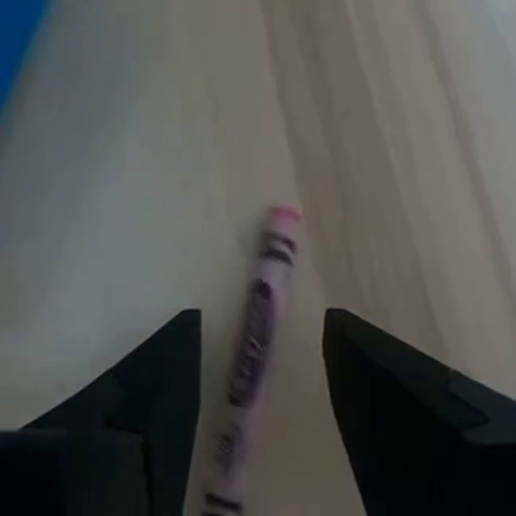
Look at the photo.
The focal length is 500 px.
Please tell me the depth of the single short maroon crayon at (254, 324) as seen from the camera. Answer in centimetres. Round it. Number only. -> 12
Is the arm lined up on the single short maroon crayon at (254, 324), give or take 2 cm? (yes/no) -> Yes.
